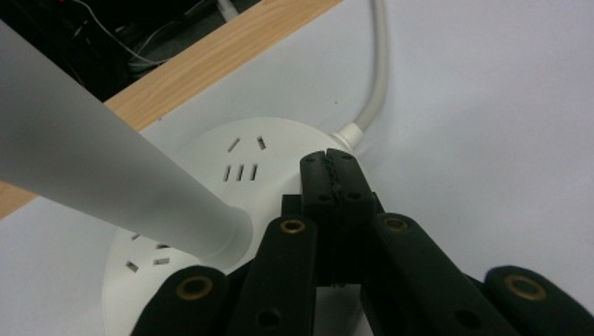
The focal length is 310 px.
<question>distance point x=194, y=217 and the pale lamp stem at x=105, y=168</question>
<answer>3.0 centimeters</answer>
<question>I want the one farther from the camera, the pale lamp stem at x=105, y=168 or point x=259, y=175.</question>
<answer>point x=259, y=175</answer>
<question>How far are point x=136, y=18 and point x=259, y=175 from each other?</question>
<answer>170.5 centimeters</answer>
<question>depth from camera for point x=353, y=115</question>
<answer>15.9 centimeters</answer>
<question>Depth estimate for point x=427, y=248, please.</question>
<answer>6.2 centimeters</answer>
